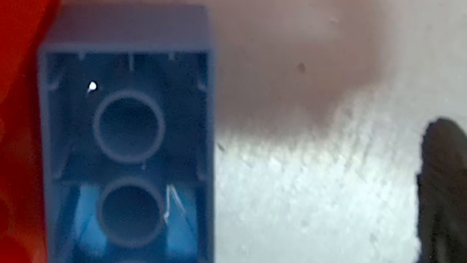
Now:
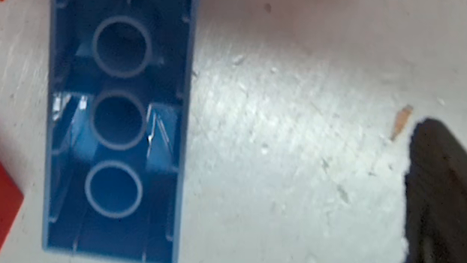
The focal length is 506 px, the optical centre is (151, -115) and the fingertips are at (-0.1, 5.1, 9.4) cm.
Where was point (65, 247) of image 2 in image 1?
out of view
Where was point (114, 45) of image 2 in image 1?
[120, 125]
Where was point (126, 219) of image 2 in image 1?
out of view
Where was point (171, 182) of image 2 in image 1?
out of view
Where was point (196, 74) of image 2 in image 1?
[220, 148]
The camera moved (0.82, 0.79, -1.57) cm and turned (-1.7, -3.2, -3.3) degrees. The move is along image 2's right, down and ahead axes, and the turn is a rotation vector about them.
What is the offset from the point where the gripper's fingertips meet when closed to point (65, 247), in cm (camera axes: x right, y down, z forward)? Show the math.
Same point in image 1: out of view, so can't triangulate
Estimated depth ~ 11.5 cm
Right of the camera ~ -2.0 cm
Down from the camera ~ 7.7 cm
From the fingertips = (right, down, depth) - fingertips = (-2.0, 7.7, 11.5) - (-0.1, 5.1, 9.4) = (-1.9, 2.6, 2.1) cm
If I closed now, would that point be between the fingertips? no
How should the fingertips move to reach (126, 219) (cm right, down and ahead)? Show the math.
Same point in image 1: out of view, so can't triangulate
Estimated depth ~ 11.6 cm
Right of the camera ~ -0.6 cm
Down from the camera ~ 7.2 cm
From the fingertips = (right, down, depth) - fingertips = (-0.6, 7.2, 11.6) - (-0.1, 5.1, 9.4) = (-0.5, 2.1, 2.2) cm
If I closed now, would that point be between the fingertips? no
